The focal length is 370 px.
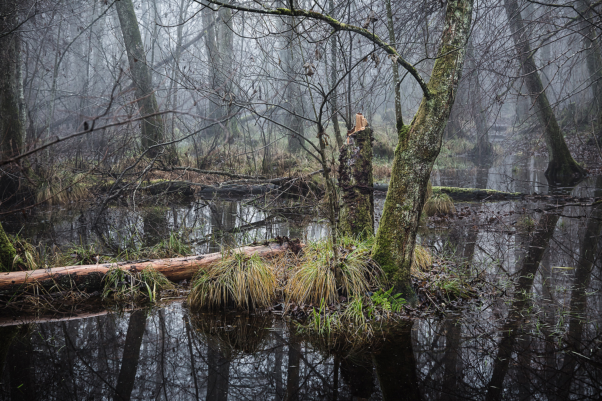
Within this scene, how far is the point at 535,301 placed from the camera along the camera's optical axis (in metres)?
4.21

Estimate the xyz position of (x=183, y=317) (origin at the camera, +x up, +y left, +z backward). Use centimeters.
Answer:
(-134, 134, -423)

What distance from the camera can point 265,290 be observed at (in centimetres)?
449

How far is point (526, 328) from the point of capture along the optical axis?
3641mm

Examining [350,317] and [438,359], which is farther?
[350,317]

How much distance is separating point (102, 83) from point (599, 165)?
2887 cm

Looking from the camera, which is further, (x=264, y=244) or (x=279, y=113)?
(x=279, y=113)

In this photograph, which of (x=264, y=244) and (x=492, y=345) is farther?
(x=264, y=244)

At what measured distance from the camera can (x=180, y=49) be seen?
2139cm

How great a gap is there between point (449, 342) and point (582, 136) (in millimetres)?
18119

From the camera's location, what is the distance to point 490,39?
6.77m

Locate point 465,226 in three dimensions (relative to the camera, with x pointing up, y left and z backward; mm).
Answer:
(-534, -3385, -7602)

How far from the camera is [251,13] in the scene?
744 cm

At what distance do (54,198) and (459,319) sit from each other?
1070 centimetres

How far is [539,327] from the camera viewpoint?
11.9 ft

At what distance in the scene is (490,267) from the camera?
525cm

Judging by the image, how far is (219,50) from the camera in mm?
15727

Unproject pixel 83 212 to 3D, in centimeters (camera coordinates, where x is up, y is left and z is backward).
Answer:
(-31, 546, -928)

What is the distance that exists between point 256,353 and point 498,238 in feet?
16.9

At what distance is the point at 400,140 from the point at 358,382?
2531mm

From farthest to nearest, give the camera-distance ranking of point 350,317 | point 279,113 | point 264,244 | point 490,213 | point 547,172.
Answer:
1. point 279,113
2. point 547,172
3. point 490,213
4. point 264,244
5. point 350,317

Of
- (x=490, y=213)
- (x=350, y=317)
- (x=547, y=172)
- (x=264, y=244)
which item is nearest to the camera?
(x=350, y=317)

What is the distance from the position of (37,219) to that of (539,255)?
407 inches
